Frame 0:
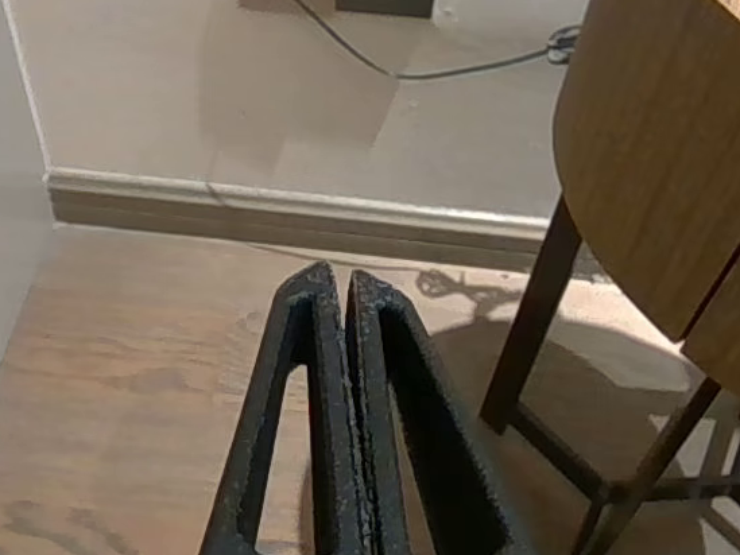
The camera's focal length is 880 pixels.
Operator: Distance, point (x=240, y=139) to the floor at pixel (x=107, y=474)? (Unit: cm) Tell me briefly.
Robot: approx 40.4cm
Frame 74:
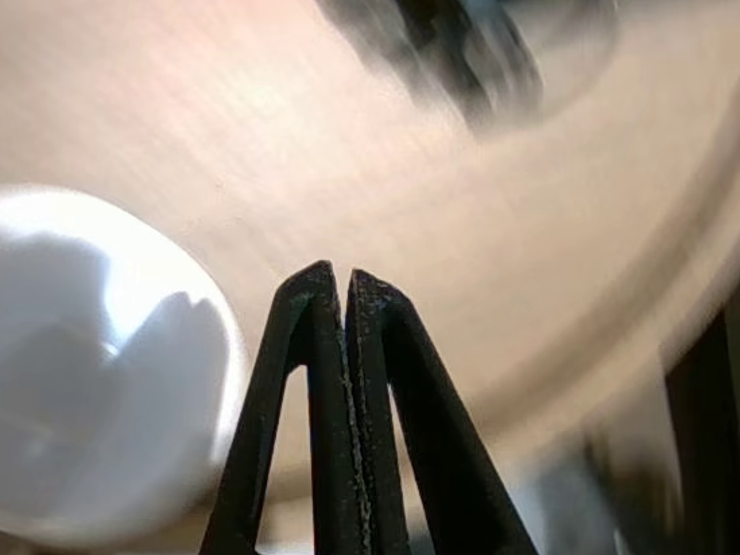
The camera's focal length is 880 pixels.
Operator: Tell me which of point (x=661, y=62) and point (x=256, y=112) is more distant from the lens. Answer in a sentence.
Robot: Point (x=661, y=62) is further away.
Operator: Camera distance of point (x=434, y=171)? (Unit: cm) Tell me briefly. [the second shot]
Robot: Somewhere near 26.4cm.
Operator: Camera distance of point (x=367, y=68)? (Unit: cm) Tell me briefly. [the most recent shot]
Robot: About 25.5cm from the camera.
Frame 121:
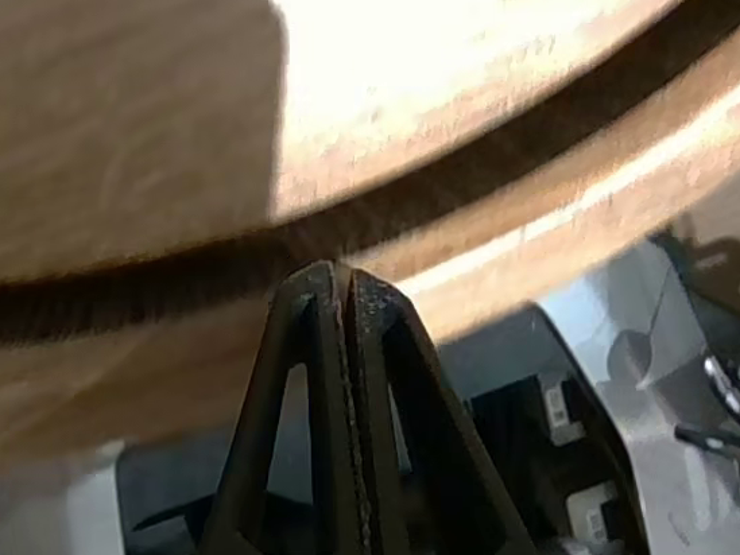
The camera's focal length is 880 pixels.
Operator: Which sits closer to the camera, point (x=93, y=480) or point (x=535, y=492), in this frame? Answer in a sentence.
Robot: That's point (x=93, y=480).
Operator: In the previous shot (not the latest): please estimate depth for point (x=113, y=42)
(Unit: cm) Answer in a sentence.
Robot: The camera is 23.1cm from point (x=113, y=42).
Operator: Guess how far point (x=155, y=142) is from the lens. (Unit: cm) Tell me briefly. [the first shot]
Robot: 102.1cm or so.
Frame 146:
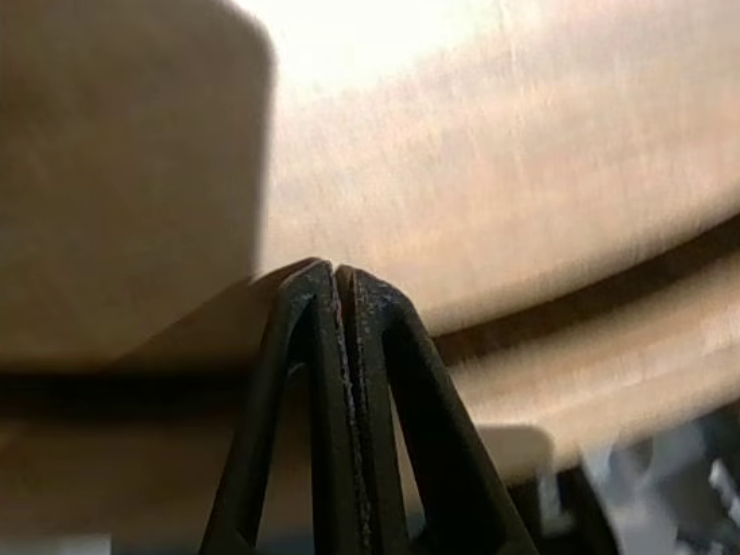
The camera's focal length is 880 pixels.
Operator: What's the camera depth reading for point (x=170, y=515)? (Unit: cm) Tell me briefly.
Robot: Depth: 12.6cm.
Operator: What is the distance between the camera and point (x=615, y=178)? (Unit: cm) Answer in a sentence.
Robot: It's 14.0cm away.
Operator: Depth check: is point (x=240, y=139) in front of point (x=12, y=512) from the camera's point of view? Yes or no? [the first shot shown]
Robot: no
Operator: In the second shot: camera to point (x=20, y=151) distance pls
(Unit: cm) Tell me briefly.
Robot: 22.4cm from the camera.
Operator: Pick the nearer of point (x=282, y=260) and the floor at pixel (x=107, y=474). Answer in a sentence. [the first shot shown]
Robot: The floor at pixel (x=107, y=474) is in front.
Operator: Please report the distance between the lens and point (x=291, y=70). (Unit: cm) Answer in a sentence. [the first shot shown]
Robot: That's 93.0cm.
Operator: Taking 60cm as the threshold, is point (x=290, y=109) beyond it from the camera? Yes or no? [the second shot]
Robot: no
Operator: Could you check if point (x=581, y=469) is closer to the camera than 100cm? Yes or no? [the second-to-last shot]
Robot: yes
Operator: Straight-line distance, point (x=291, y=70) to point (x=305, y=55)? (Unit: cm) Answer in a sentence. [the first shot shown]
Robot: It's about 2.5cm.
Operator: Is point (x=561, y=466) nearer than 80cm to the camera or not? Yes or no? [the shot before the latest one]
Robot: yes
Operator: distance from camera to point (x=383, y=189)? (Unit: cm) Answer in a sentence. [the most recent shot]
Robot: The depth is 13.3cm.
